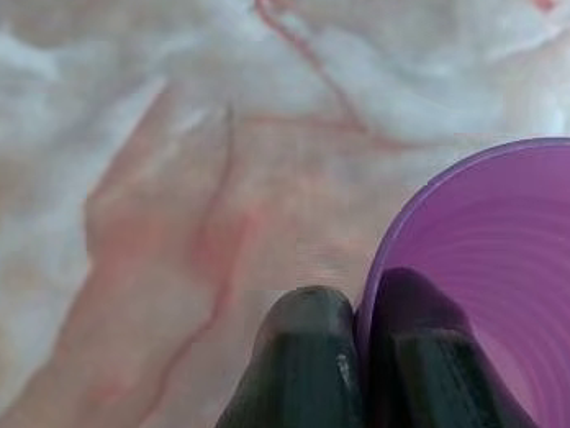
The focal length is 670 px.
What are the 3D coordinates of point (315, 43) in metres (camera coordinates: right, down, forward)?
(0.010, -0.057, 0.227)

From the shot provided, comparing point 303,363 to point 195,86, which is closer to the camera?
point 303,363

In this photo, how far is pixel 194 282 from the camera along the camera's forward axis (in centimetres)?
18.5

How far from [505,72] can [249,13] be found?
0.089m

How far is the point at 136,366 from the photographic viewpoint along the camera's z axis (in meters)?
0.175

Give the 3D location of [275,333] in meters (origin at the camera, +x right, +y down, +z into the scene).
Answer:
(-0.001, 0.014, 0.075)

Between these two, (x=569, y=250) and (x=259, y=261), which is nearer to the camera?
(x=569, y=250)

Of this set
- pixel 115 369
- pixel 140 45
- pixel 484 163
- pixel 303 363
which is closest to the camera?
pixel 303 363

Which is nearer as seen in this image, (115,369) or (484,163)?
(484,163)

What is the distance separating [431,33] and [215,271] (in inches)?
4.45

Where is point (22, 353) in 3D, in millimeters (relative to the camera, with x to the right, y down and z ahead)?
(-70, 37, 176)

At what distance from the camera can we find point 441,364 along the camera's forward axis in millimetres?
67

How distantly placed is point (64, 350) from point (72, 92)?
3.33 inches

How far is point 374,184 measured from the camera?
0.659 feet

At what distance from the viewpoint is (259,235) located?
7.56 inches

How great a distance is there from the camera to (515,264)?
0.134 meters

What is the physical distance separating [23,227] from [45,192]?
1.2 centimetres

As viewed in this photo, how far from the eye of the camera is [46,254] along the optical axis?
0.188 metres

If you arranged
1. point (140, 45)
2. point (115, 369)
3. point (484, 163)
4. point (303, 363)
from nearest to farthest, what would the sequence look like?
1. point (303, 363)
2. point (484, 163)
3. point (115, 369)
4. point (140, 45)

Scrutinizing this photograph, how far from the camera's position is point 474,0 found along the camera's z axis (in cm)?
23.8

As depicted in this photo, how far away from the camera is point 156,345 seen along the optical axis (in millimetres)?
177

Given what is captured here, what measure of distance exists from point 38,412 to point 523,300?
124 mm

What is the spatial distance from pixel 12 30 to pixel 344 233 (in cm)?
13.2
